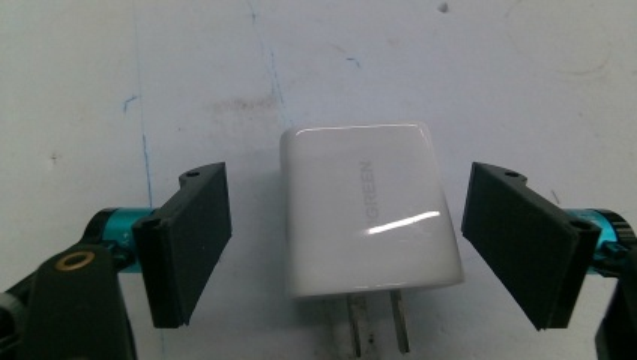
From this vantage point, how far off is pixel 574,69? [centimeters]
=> 14.8 cm
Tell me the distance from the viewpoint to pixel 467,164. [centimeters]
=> 12.6 cm
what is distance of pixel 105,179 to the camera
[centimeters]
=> 11.7 cm
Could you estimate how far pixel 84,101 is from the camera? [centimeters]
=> 13.0 cm
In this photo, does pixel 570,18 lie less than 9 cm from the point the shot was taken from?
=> nope
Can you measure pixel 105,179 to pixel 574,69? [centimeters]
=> 20.3 cm
